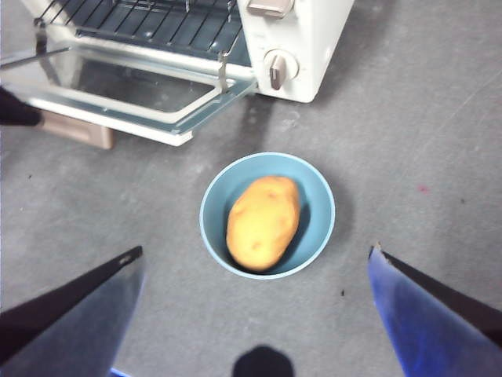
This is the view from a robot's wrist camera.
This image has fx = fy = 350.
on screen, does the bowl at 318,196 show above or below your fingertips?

Above.

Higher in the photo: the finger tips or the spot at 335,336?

The finger tips.

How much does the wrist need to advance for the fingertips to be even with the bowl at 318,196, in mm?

193 mm.

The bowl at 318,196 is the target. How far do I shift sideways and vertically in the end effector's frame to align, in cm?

Right: 5.9 cm / down: 5.7 cm.

